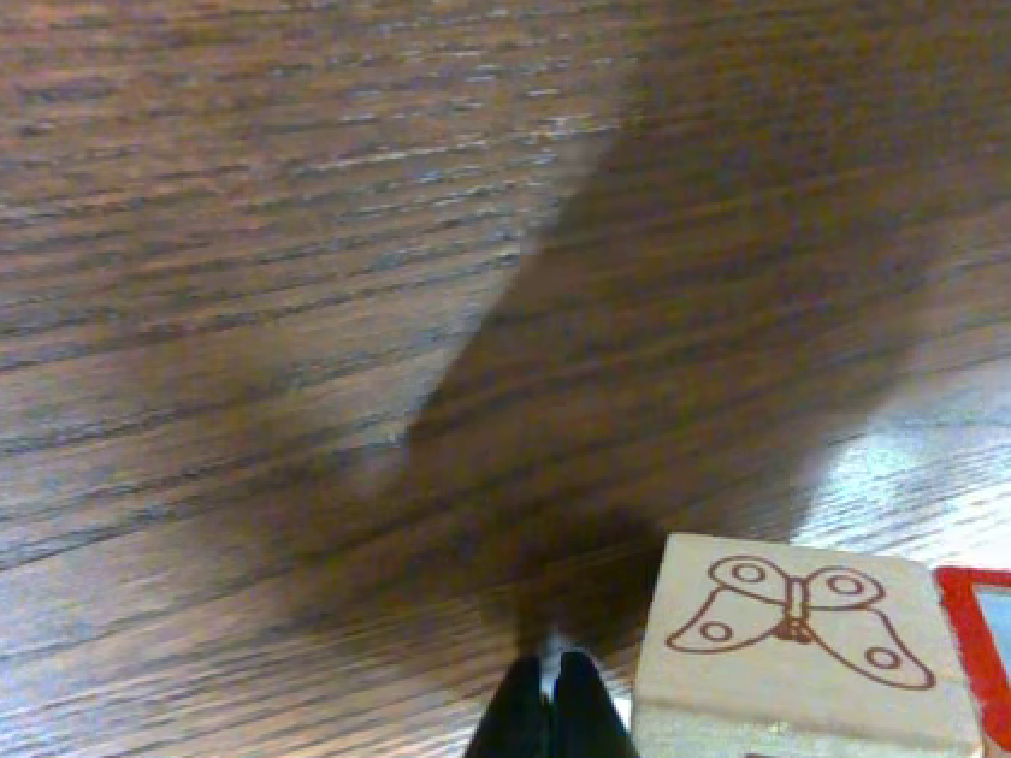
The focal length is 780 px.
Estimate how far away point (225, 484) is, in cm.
7.6
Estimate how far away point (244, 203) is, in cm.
6.8
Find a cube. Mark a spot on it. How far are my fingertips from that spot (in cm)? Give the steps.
Where the fingertips would meet: pixel (552, 696), depth: about 9.5 cm
Cube: pixel (807, 732), depth: about 7.0 cm
Ahead = object depth - fingertip depth = 7.0 - 9.5 = -2.5 cm
Right of the fingertips: about 2.3 cm
Down from the fingertips: about -0.5 cm
Distance = sqrt(ahead^2 + right^2 + down^2) = sqrt((-2.5)^2 + 2.3^2 + (-0.5)^2) = 3.4 cm
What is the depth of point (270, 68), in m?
0.07
